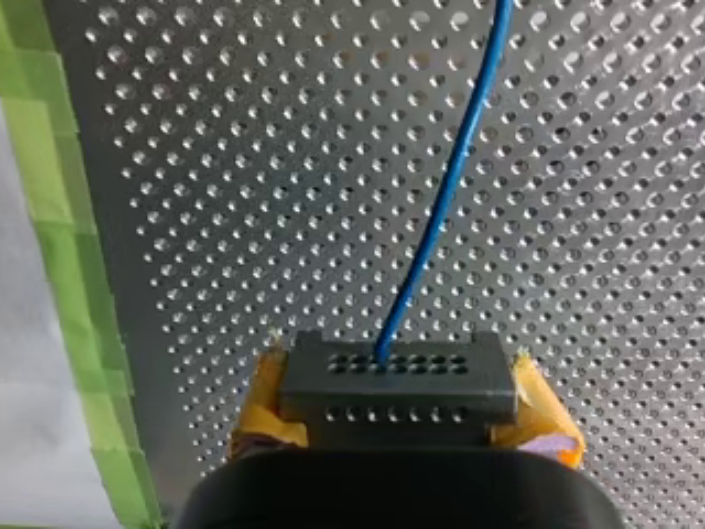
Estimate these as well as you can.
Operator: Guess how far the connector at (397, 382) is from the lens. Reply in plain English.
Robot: 4.6 inches from the camera.
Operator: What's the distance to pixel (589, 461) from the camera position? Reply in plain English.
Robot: 20.4 inches.
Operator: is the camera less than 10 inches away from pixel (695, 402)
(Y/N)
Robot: N.
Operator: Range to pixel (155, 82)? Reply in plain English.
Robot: Roughly 14.6 inches.
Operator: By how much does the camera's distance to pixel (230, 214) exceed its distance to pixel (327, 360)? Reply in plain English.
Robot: It's 11.4 inches deeper.
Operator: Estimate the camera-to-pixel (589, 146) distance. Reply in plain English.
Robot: About 14.5 inches from the camera.
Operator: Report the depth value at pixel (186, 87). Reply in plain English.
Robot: About 14.6 inches.
